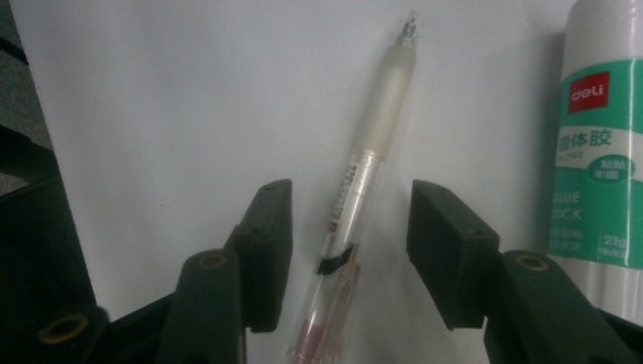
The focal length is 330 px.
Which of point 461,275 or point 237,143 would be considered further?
point 237,143

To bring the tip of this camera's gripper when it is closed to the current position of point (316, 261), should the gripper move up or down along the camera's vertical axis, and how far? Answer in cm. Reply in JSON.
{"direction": "down", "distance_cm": 2.2}

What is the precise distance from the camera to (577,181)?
94 mm

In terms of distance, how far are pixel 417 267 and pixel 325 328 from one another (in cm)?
3.8

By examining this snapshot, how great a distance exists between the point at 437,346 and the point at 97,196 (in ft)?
0.447

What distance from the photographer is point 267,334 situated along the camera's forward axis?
11.5cm

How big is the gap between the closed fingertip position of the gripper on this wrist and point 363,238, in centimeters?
1.5

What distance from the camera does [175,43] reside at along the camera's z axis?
13.3 cm

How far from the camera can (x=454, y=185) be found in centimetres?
11.5

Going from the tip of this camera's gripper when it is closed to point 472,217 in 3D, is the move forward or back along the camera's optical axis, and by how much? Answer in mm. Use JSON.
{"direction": "back", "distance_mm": 38}

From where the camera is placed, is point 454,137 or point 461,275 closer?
point 461,275

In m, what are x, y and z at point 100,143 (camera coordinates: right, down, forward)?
(-0.088, -0.015, 0.131)

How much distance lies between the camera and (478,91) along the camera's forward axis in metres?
0.119

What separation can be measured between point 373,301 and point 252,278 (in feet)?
0.188

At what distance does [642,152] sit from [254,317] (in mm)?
108

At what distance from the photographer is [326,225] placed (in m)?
0.118

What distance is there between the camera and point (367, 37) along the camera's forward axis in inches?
4.96

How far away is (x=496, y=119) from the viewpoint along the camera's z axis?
0.117m

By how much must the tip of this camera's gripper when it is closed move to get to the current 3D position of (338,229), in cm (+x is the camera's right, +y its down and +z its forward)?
(-0.3, 0.9, -0.3)

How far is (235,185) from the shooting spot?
0.123m

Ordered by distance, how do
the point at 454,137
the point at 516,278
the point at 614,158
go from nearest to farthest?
the point at 516,278
the point at 614,158
the point at 454,137

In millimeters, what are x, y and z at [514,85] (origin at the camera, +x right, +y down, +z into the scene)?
(70, -35, 118)

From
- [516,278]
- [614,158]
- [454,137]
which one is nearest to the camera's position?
[516,278]

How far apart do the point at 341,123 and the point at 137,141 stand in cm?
8.1

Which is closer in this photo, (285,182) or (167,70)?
(285,182)

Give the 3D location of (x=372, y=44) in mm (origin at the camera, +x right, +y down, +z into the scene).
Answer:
(20, -52, 125)

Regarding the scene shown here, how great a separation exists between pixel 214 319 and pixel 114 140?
0.109 meters
